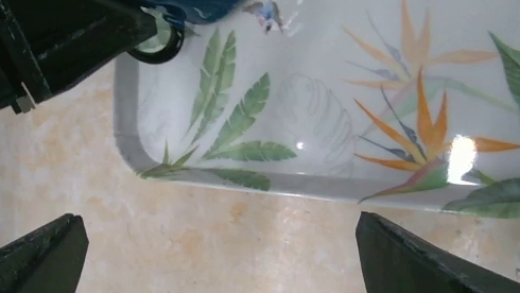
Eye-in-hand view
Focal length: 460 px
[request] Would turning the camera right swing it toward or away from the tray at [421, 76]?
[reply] toward
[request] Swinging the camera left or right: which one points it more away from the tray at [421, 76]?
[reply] left
